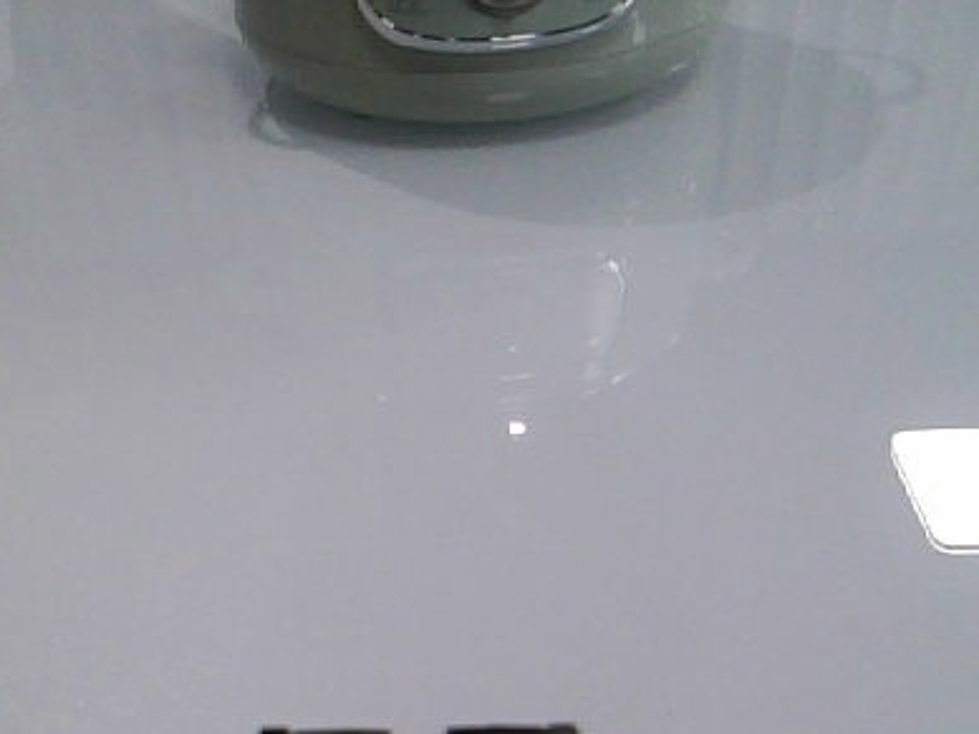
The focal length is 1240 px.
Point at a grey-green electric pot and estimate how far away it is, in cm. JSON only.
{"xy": [455, 16], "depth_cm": 51.7}
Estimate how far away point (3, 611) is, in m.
0.341
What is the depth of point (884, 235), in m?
0.485
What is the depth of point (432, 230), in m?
0.509
